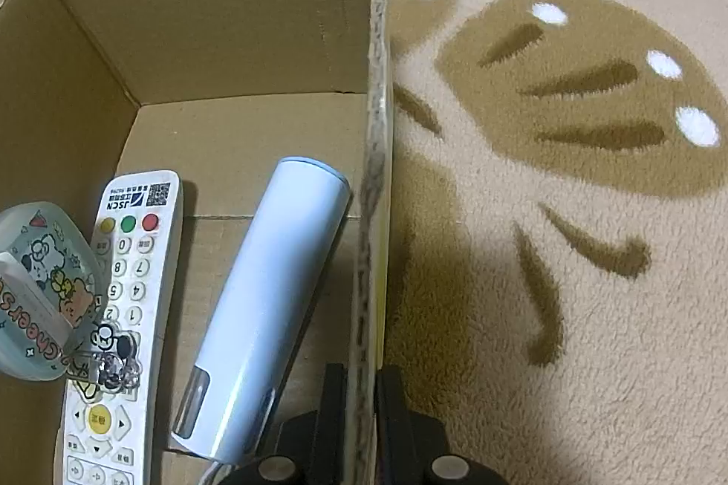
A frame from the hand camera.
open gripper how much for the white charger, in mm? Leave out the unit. 30
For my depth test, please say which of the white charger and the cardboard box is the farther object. cardboard box
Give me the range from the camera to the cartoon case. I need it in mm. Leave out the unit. 122
